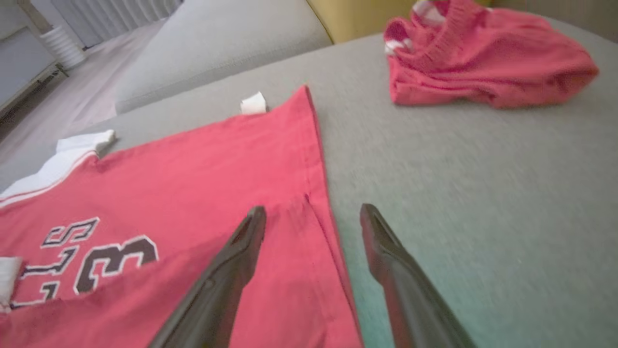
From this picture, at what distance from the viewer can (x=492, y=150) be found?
0.178 metres

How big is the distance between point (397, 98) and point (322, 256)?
16.3 cm

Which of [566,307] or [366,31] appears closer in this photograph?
[566,307]

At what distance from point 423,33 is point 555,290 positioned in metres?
0.219

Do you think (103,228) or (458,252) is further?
(103,228)

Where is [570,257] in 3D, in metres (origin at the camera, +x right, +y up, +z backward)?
(0.150, -0.037, -0.129)

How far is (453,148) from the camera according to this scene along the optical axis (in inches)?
7.28

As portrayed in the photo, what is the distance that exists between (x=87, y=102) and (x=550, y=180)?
2404 mm

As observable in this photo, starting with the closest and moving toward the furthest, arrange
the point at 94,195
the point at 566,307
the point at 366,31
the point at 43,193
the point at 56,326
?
the point at 566,307
the point at 56,326
the point at 94,195
the point at 43,193
the point at 366,31

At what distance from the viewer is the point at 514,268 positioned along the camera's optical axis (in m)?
0.134

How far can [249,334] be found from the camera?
0.136 meters

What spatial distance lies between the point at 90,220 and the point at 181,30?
685 mm

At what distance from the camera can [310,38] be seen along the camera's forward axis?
53.3 centimetres

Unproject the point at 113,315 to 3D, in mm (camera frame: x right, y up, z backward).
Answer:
(-133, -83, -156)

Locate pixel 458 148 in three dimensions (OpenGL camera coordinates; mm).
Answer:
(117, 35, -184)

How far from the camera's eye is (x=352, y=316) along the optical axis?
13.0cm

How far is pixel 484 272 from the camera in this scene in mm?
136

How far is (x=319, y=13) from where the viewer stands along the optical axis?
23.90 inches

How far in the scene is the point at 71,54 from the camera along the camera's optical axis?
2.447m

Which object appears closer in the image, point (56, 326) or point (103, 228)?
point (56, 326)

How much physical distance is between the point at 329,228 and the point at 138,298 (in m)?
0.136

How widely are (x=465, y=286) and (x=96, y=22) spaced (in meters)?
4.501

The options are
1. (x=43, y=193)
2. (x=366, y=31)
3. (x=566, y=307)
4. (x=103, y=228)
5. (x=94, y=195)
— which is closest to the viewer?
(x=566, y=307)
